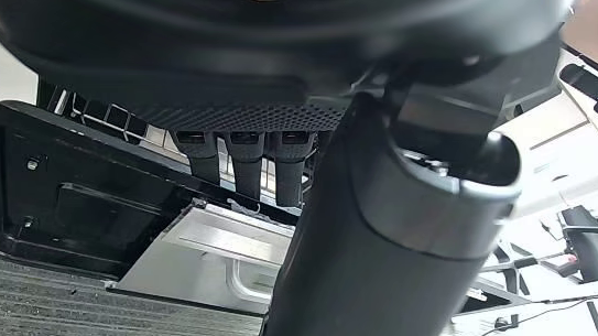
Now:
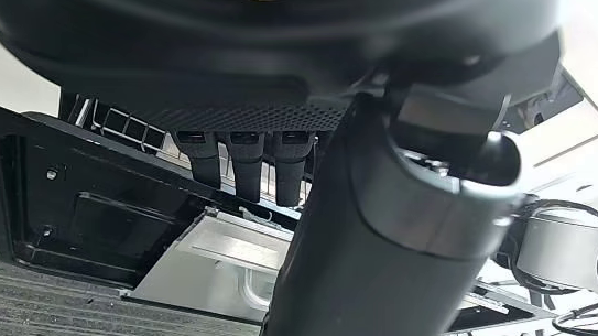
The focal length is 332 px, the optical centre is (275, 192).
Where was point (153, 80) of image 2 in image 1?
on the gripper
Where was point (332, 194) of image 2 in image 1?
on the gripper
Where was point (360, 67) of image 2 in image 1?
on the gripper
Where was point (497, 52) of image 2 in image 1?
on the gripper
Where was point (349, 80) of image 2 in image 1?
on the gripper
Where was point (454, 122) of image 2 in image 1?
on the gripper
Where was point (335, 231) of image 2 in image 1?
on the gripper
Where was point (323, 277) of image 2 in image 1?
on the gripper
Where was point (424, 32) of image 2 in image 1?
on the gripper
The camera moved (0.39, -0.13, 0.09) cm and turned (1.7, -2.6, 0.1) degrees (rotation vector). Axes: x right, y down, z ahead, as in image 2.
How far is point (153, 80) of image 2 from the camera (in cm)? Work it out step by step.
In image 1: it moves with the camera, so can't triangulate
Estimated depth ≈ 5.8 cm
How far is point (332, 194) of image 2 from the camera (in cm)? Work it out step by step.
In image 1: it moves with the camera, so can't triangulate
Estimated depth ≈ 5.9 cm
